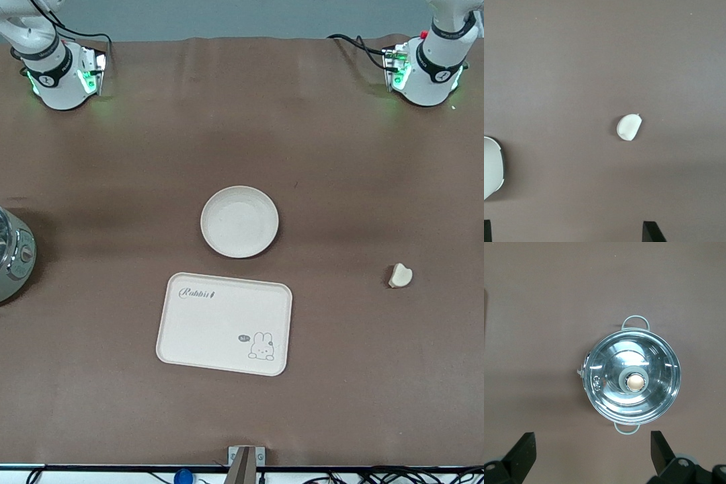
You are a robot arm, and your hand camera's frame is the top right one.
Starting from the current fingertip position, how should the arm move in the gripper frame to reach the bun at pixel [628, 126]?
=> Right: 11.2 cm, up: 5.3 cm, forward: 42.7 cm.
